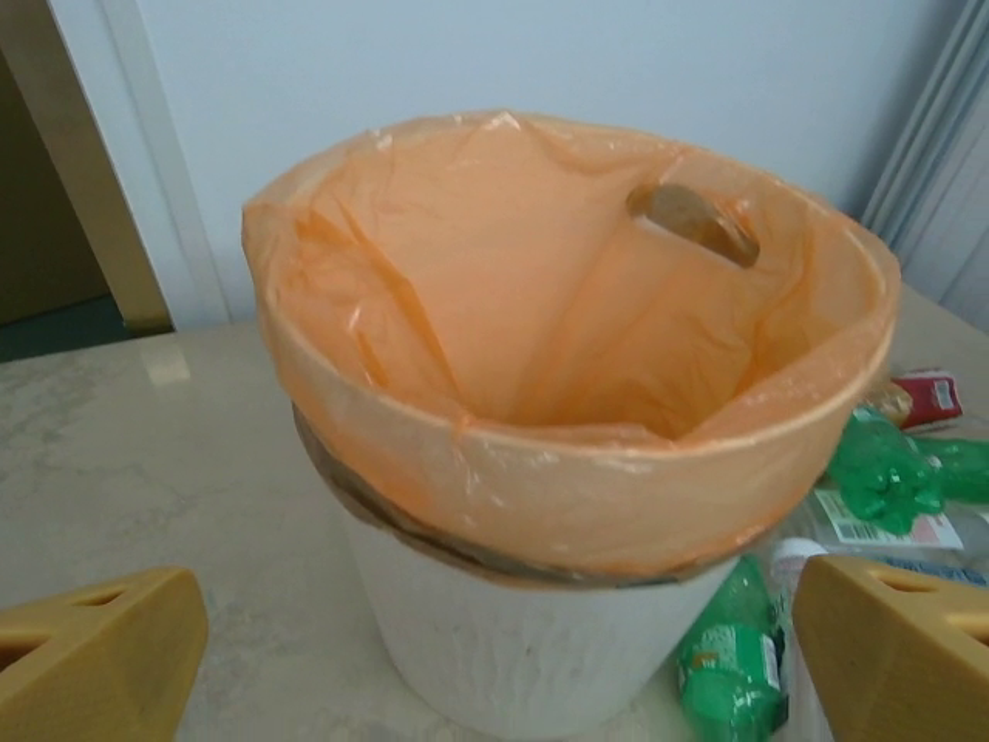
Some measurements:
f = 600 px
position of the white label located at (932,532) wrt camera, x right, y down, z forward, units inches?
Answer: (13.1, 4.9, 17.6)
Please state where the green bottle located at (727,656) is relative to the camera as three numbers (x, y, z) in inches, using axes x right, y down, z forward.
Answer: (5.7, 6.9, 14.2)
